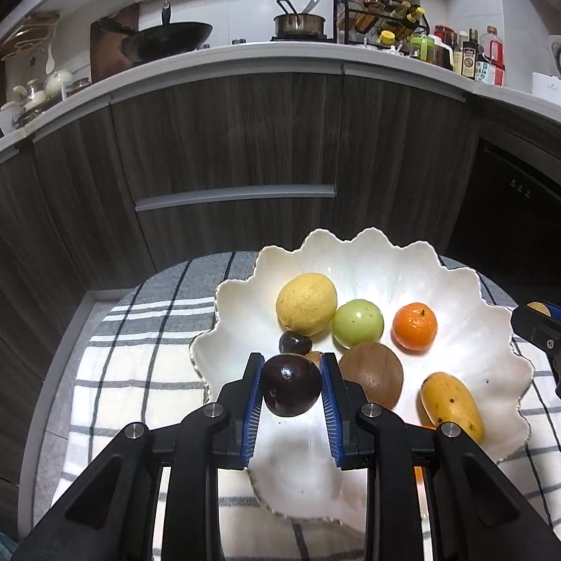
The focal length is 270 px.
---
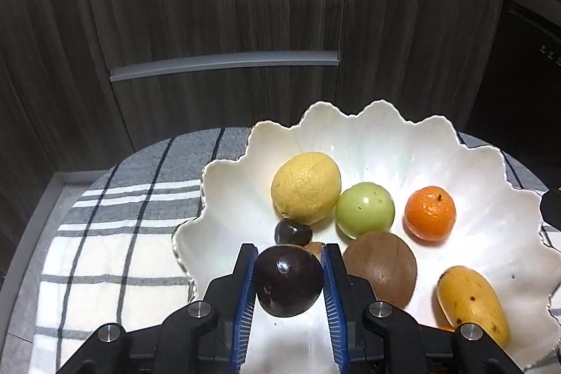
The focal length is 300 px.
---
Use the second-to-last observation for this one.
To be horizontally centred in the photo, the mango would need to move left.
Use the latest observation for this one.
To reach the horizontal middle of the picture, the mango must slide left.
